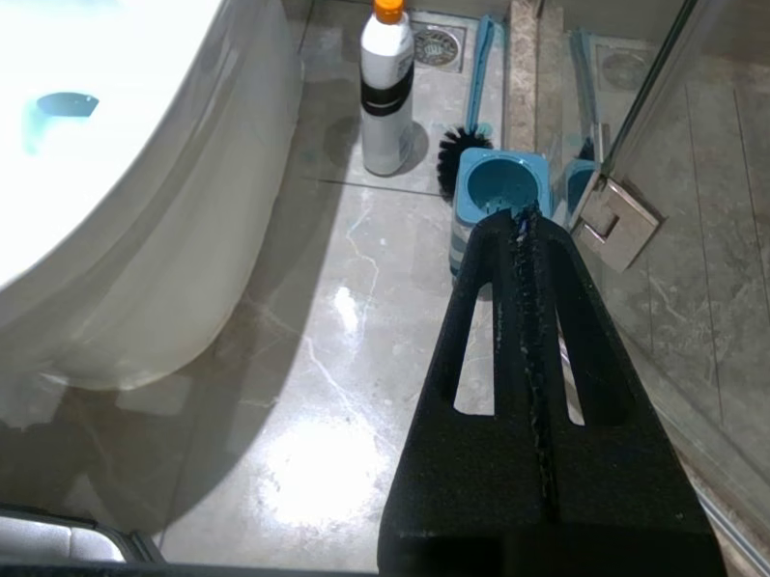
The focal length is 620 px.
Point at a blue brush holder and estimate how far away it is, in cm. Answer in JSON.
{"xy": [503, 178], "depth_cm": 72.1}
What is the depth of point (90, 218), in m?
0.374
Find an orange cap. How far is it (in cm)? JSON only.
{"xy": [387, 2], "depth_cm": 66.6}
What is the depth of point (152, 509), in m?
0.645
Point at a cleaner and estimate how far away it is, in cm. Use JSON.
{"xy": [387, 45], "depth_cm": 69.5}
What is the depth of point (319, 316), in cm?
76.6
